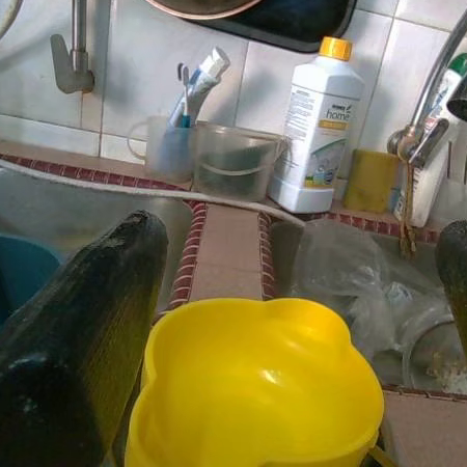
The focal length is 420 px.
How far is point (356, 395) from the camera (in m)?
0.203
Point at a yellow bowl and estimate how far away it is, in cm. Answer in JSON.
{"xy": [252, 383], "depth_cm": 23.1}
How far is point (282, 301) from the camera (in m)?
0.256
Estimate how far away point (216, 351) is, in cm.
23.2
